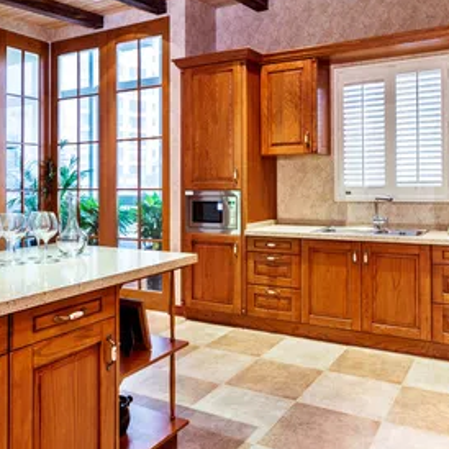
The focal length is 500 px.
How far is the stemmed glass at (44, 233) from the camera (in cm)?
226.6
